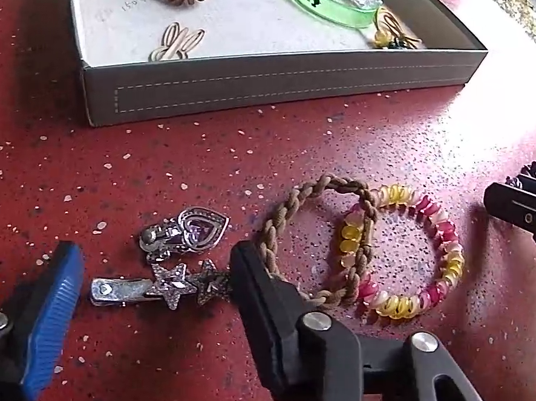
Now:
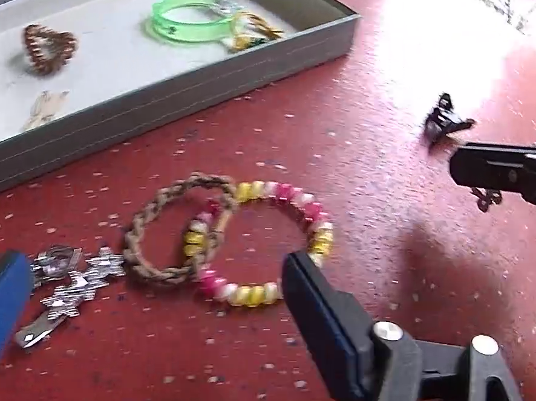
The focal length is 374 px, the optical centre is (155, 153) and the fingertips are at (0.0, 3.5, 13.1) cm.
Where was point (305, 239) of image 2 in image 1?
[434, 256]
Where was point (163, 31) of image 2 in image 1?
[305, 1]
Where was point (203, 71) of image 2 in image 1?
[350, 56]
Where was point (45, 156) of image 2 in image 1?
[183, 96]
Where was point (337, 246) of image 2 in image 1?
[461, 271]
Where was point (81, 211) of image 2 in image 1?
[223, 171]
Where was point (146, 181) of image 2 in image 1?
[295, 155]
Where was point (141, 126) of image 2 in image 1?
[289, 93]
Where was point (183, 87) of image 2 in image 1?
[331, 66]
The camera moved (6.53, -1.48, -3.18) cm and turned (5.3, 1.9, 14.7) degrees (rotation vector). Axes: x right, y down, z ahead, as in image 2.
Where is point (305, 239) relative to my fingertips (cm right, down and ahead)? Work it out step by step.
In image 1: (434, 256)
Lens distortion: too large to triangulate
Depth ~ 16.6 cm
Right of the camera ~ 7.2 cm
Down from the camera ~ 4.1 cm
Offset = (right, down, depth) - fingertips = (7.2, 4.1, 16.6) - (0.0, 3.5, 13.1) = (7.2, 0.6, 3.5) cm
Between the fingers? no
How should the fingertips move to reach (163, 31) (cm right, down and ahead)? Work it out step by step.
In image 1: (305, 1)
Lens distortion: too large to triangulate
Depth ~ 28.4 cm
Right of the camera ~ 0.7 cm
Down from the camera ~ -9.6 cm
Offset = (right, down, depth) - fingertips = (0.7, -9.6, 28.4) - (0.0, 3.5, 13.1) = (0.7, -13.1, 15.3) cm
Between the fingers? no
